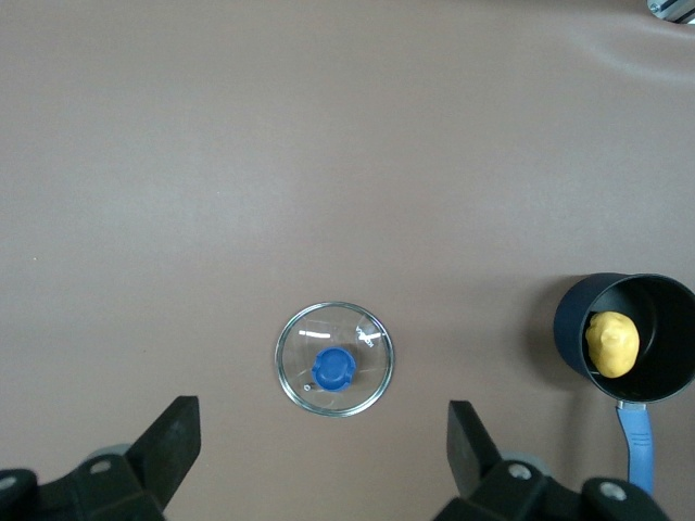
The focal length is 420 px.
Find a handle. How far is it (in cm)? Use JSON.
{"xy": [633, 415], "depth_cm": 54.5}
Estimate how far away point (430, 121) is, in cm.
59.9
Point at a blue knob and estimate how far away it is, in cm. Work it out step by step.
Pixel: (333, 368)
Endpoints: (326, 390), (340, 348)
Size in pixels = sqrt((340 - 326)^2 + (390 - 348)^2) = 44 px
Actual size ≈ 5.9 cm
Depth = focal length * actual size / size in pixels = 420 * 5.9 / 44 = 56.3 cm
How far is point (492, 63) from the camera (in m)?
0.59
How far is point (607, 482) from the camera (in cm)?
10.0
